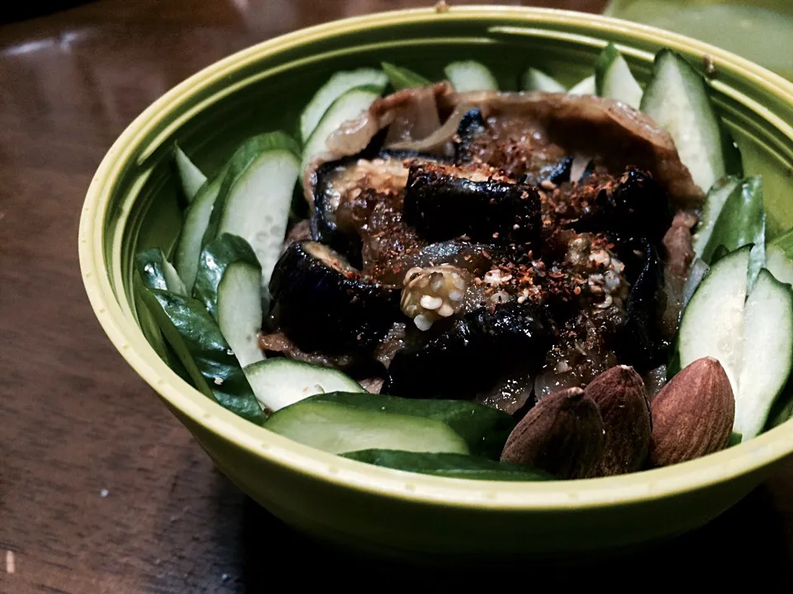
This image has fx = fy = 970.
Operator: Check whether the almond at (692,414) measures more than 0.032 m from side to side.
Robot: no
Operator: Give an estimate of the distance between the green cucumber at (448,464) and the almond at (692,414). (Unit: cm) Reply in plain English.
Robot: Between the green cucumber at (448,464) and the almond at (692,414), the distance is 4.9 cm.
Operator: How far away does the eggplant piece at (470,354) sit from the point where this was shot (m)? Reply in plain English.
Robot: The camera is separated from the eggplant piece at (470,354) by 0.183 m.
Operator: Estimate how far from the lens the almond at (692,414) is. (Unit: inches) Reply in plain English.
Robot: The distance from the camera to the almond at (692,414) is 6.8 in.
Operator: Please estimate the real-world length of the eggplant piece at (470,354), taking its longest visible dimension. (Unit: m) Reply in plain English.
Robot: The object referred to as the eggplant piece at (470,354) is roughly 0.034 m long.
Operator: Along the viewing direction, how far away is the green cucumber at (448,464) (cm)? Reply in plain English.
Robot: Measured from the camera, the green cucumber at (448,464) is 15.5 cm away.
